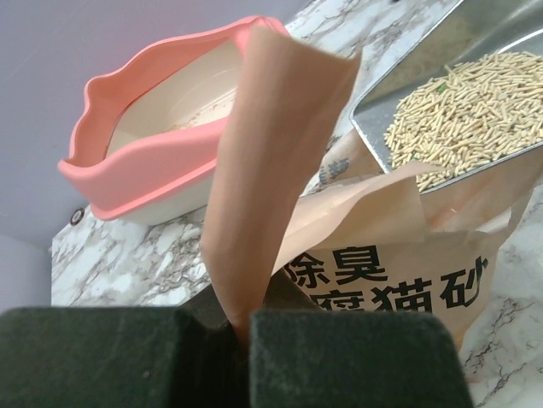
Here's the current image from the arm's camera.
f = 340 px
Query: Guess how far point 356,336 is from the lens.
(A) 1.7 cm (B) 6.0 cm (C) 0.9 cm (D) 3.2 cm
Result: (D) 3.2 cm
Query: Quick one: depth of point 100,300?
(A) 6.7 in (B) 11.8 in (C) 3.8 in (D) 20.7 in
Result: (D) 20.7 in
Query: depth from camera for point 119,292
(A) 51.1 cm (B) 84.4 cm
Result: (A) 51.1 cm
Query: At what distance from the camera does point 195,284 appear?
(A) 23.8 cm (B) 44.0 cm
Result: (B) 44.0 cm
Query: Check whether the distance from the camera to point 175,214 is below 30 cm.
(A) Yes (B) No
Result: (B) No
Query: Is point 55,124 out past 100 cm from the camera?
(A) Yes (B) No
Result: (B) No
